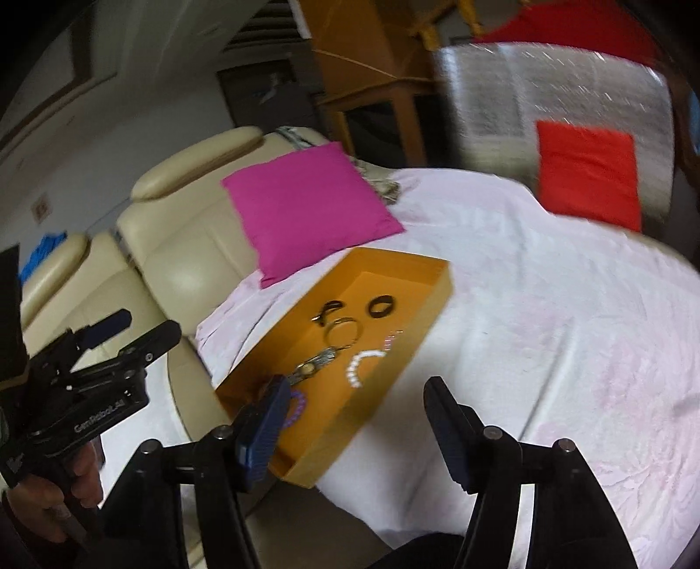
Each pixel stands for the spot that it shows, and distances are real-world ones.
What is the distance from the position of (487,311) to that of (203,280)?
0.673 m

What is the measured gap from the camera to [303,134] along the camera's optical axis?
975mm

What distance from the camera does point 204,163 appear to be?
706 mm

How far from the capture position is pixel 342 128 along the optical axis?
103.0 centimetres

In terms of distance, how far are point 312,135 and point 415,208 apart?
65.0cm

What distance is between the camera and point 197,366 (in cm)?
55.5

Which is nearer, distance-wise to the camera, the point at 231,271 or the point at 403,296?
the point at 403,296

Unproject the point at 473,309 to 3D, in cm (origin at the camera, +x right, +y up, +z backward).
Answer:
(18.9, -0.2, -39.8)

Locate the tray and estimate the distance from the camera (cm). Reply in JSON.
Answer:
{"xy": [403, 261], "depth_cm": 45.4}

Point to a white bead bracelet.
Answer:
(361, 366)

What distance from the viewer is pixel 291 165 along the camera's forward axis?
669 millimetres

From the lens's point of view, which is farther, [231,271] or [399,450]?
[231,271]

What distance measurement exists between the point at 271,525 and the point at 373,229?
33.73 inches

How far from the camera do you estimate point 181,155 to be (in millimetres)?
660

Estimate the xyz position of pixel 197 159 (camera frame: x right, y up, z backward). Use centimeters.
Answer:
(-51.9, 49.3, -68.4)

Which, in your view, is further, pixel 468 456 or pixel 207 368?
pixel 207 368

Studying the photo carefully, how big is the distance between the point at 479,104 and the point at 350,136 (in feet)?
1.969

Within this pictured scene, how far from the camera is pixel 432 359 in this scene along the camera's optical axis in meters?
0.353

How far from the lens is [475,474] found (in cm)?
6.4
